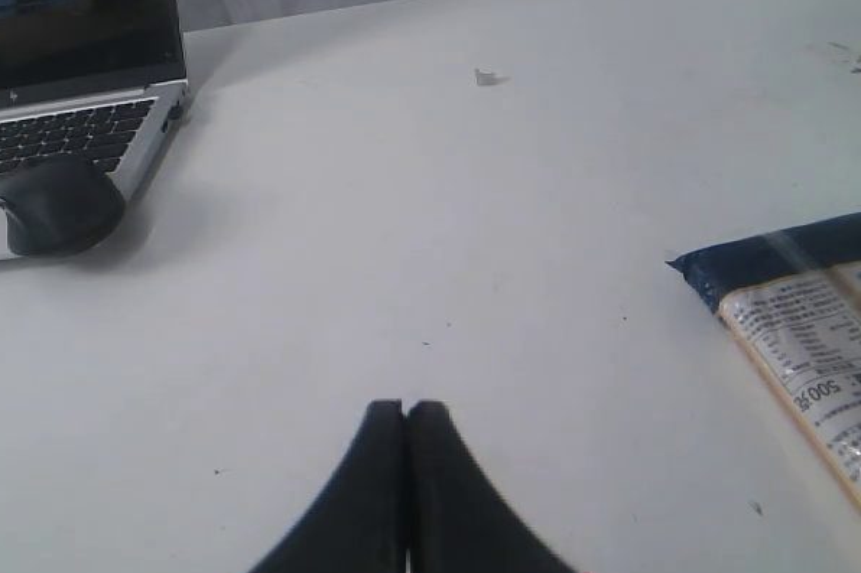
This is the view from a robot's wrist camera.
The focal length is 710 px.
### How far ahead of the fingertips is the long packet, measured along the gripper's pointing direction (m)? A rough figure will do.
approx. 0.17 metres

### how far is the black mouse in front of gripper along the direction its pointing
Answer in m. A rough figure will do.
approx. 0.29 metres

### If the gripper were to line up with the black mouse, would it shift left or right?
left

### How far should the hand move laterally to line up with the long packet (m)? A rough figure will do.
right: 0.16 metres

